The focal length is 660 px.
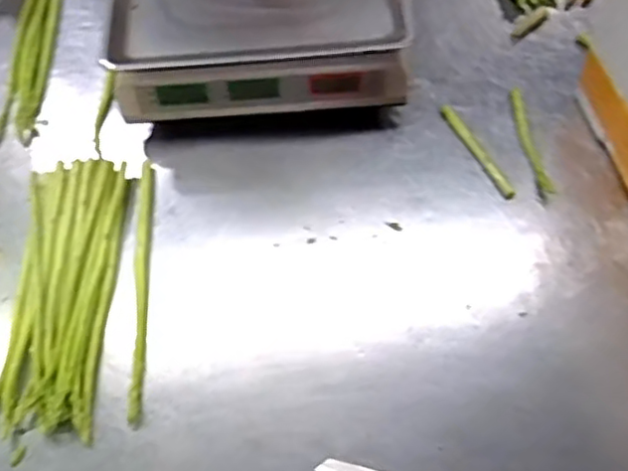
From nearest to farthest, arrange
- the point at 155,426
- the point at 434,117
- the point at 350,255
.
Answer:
the point at 155,426 < the point at 350,255 < the point at 434,117

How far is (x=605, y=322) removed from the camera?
683 mm

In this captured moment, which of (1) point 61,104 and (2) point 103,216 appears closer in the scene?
(2) point 103,216

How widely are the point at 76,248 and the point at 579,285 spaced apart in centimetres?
54.1

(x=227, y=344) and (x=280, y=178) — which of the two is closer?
(x=227, y=344)

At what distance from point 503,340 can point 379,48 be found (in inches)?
13.23

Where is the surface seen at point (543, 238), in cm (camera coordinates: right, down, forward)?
(24.9, 0.4, 72.6)

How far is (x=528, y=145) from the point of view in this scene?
78.8 centimetres

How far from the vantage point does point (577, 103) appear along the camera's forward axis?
2.683 feet

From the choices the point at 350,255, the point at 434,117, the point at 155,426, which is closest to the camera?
the point at 155,426

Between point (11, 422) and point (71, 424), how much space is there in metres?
0.063

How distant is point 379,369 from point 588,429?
0.204 m

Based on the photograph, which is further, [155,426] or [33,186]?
[33,186]

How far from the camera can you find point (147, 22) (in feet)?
2.524

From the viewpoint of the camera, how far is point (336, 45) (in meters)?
0.725

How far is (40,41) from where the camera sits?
0.876m

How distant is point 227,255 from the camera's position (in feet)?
2.412

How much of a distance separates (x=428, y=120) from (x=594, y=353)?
325 millimetres

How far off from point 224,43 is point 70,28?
301 mm

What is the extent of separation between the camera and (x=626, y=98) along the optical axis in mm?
688

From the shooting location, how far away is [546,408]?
644 mm

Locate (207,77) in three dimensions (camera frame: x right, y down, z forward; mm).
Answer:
(-120, -178, 741)

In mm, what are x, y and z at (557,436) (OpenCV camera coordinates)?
(229, 189, 628)
